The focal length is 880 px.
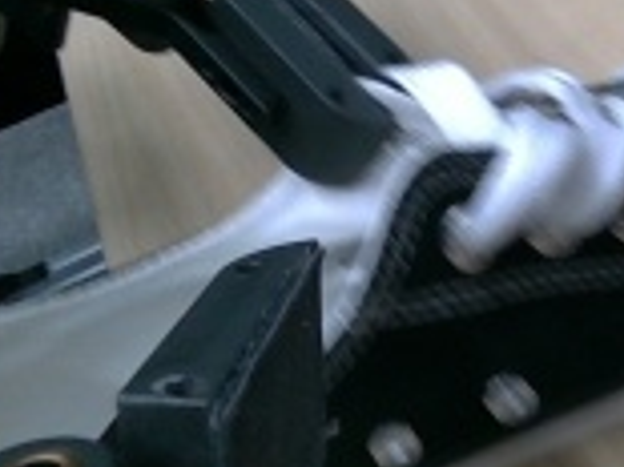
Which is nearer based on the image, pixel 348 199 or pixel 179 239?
pixel 348 199

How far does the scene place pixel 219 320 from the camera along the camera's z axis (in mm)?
80

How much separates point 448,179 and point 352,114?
0.081 feet

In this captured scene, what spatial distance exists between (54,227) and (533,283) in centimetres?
122.9

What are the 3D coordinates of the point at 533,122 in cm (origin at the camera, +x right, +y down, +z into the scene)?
(3.8, -1.9, 14.5)

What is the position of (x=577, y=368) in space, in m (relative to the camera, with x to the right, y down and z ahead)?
(0.049, 0.025, 0.155)

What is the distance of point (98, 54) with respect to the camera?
1.171 feet

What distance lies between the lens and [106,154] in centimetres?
31.4

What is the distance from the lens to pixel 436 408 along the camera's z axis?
0.511 ft

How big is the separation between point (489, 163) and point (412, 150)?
0.059 feet

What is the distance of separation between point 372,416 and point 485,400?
2.1 centimetres

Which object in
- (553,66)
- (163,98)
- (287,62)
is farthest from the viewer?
(163,98)

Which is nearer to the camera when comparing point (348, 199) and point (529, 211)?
point (529, 211)

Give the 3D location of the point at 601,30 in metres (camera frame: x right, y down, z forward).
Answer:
(0.092, -0.065, 0.268)

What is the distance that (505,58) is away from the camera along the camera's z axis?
0.276 metres

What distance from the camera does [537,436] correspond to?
0.559ft

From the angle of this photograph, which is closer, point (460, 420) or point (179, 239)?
point (460, 420)

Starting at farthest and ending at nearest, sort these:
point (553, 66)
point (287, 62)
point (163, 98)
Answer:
point (163, 98)
point (553, 66)
point (287, 62)

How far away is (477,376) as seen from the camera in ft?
0.506

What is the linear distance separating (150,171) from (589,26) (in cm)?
15.0

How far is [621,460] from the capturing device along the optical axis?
18.1cm

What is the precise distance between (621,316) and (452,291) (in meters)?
0.032

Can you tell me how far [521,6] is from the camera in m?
0.289
